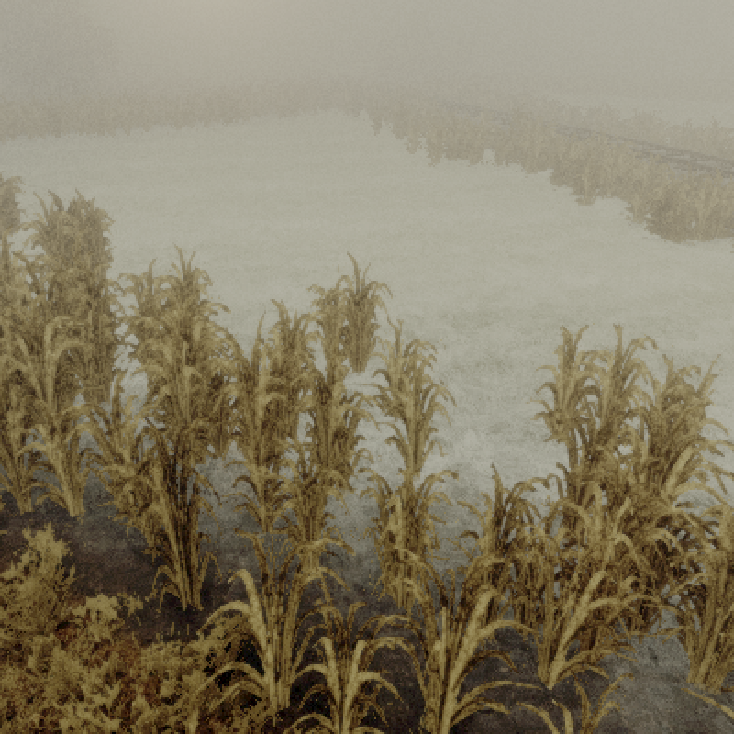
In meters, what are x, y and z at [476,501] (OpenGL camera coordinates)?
(1.17, -1.43, -6.53)

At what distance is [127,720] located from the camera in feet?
14.3

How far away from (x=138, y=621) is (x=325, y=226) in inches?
508

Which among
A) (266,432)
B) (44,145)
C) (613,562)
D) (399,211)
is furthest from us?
(44,145)

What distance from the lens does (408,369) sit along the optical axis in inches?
290

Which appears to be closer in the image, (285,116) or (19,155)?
(19,155)

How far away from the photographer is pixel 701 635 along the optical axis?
4496 millimetres

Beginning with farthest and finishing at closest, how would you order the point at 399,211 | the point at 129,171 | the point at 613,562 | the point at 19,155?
the point at 19,155 > the point at 129,171 > the point at 399,211 > the point at 613,562

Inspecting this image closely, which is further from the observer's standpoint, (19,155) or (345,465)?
(19,155)

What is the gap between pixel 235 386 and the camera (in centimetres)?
573

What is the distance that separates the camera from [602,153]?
19535 millimetres

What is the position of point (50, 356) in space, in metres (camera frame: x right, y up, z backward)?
(-3.53, 0.13, -6.43)

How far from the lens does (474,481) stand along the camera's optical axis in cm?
684

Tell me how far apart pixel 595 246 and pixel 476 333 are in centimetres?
678

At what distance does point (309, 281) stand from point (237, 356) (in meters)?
7.16

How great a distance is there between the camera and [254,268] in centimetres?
1319

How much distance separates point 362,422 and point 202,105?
3061cm

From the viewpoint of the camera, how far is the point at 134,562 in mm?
5592

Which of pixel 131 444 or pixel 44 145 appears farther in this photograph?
pixel 44 145

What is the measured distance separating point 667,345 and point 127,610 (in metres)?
9.10

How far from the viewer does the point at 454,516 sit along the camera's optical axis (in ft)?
20.7

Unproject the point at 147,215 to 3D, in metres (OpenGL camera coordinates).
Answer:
(-6.51, 4.53, -16.88)
